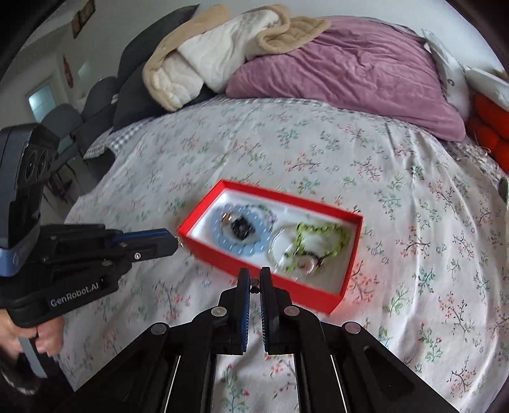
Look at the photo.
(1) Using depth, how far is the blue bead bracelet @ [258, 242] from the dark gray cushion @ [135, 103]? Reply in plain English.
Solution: Looks like 90.7 centimeters.
